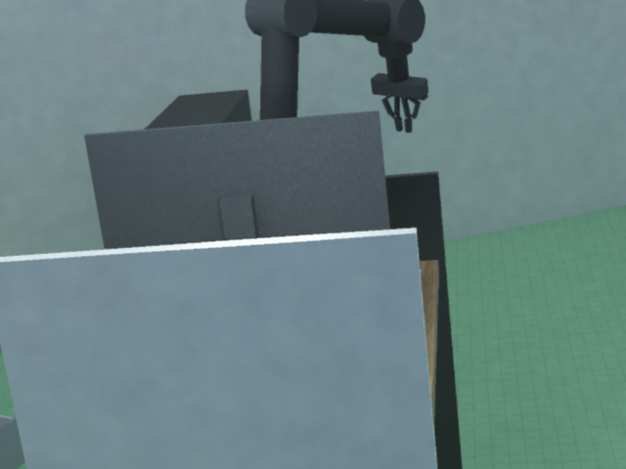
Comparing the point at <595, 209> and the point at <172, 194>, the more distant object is the point at <595, 209>.
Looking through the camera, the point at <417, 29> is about 2.39 metres away.
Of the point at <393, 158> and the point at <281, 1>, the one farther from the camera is the point at <393, 158>.
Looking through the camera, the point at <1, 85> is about 4.33 metres away.
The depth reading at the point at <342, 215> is 2.01 metres.
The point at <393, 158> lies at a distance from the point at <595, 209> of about 0.99 metres.
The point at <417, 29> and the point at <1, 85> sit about 2.38 metres from each other.
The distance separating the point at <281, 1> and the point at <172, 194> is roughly 0.42 metres.
